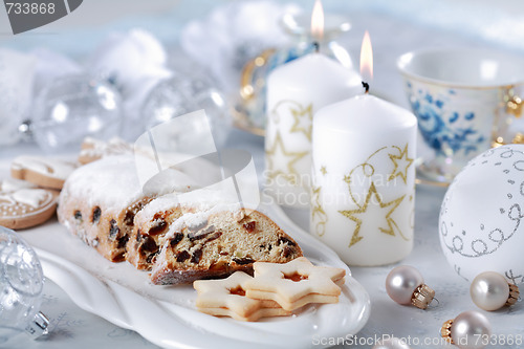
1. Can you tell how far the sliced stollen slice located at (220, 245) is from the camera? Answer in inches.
24.6 in
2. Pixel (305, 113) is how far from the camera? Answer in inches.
29.5 in
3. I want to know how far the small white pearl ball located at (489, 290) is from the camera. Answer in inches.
24.1 in
